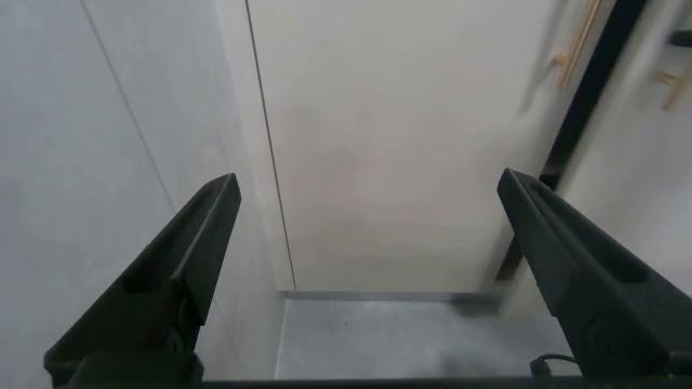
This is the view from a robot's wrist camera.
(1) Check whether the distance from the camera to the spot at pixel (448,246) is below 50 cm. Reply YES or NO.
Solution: NO
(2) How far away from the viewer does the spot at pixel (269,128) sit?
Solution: 47 cm
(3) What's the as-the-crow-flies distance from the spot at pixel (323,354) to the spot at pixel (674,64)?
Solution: 72 cm
